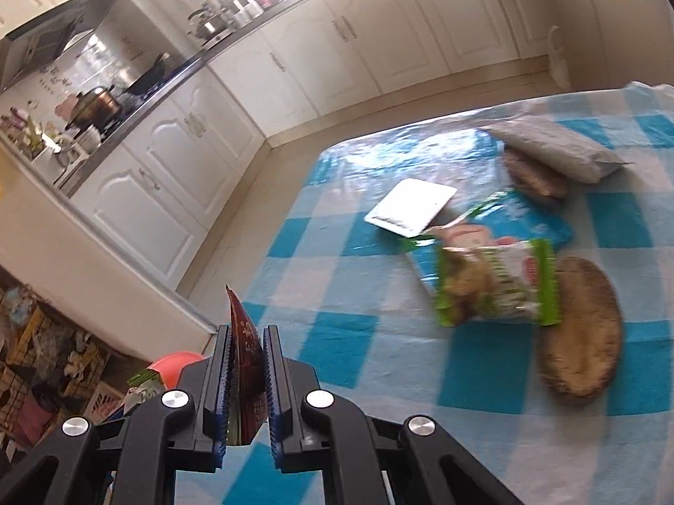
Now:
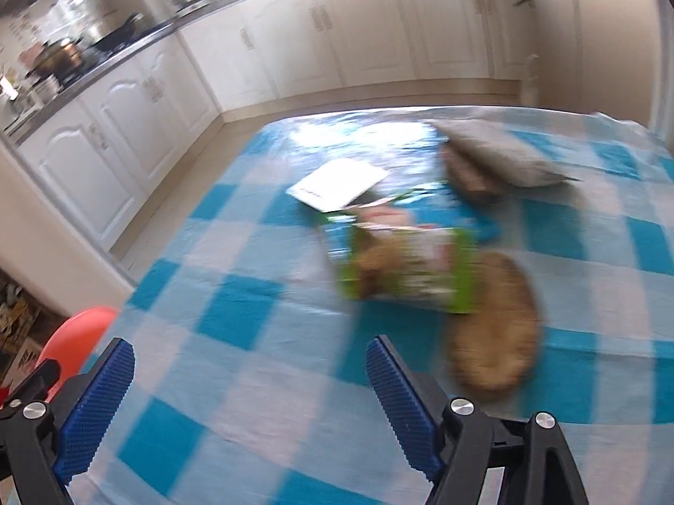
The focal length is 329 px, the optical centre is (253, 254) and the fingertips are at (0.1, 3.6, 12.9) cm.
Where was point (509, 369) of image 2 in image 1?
[596, 372]
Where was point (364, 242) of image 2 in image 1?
[452, 267]
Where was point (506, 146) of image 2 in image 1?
[564, 142]
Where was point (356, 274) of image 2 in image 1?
[450, 300]
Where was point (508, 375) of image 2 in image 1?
[595, 379]
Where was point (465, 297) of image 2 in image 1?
[552, 308]
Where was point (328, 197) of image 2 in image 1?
[406, 222]
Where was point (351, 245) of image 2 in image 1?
[437, 270]
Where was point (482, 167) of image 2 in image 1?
[546, 169]
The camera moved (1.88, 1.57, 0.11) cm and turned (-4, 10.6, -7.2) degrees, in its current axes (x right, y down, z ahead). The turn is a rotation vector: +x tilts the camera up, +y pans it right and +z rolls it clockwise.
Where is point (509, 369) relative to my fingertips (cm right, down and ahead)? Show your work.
Same point in image 1: (596, 372)
Lens distortion: too large to triangulate
Estimated depth ≈ 11.9 cm
Right of the camera ≈ 12.8 cm
Down from the camera ≈ 5.8 cm
From the fingertips = (right, down, depth) - fingertips = (12.8, 5.8, 11.9) - (0.1, 3.6, 12.9) = (12.7, 2.2, -1.0) cm
Would the fingertips close on that exact spot? no
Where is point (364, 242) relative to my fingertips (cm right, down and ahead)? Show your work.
Same point in image 1: (452, 267)
Lens distortion: too large to triangulate
Estimated depth ≈ 19.0 cm
Right of the camera ≈ 6.7 cm
Down from the camera ≈ -0.7 cm
From the fingertips = (right, down, depth) - fingertips = (6.7, -0.7, 19.0) - (0.1, 3.6, 12.9) = (6.6, -4.3, 6.1) cm
Would the fingertips close on that exact spot? no
